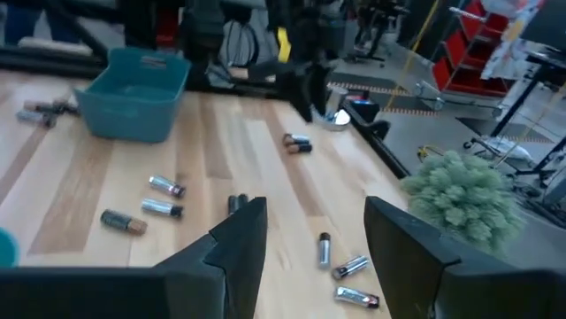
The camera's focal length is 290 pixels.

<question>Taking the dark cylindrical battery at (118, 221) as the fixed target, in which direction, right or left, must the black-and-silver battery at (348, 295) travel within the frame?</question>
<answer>Left</answer>
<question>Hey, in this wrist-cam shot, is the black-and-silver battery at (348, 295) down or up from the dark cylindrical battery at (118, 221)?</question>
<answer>Down</answer>
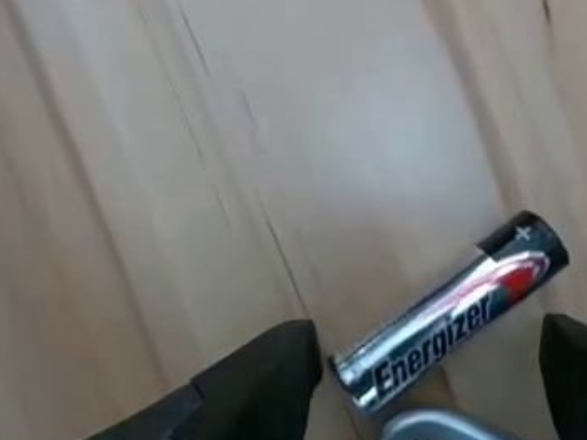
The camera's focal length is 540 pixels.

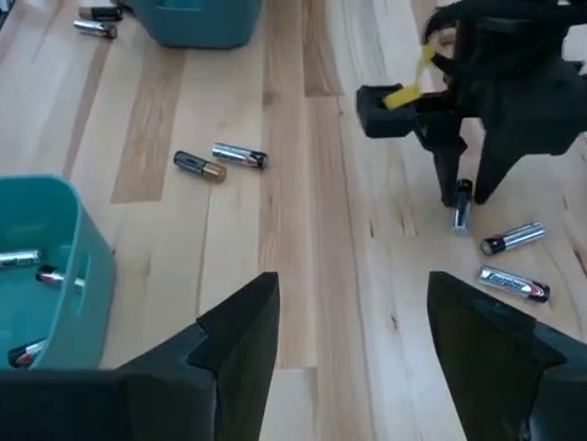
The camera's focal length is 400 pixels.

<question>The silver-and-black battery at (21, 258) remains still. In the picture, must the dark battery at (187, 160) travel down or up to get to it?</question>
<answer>Down</answer>
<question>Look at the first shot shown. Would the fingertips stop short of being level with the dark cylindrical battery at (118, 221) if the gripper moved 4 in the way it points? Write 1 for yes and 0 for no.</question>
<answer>1</answer>
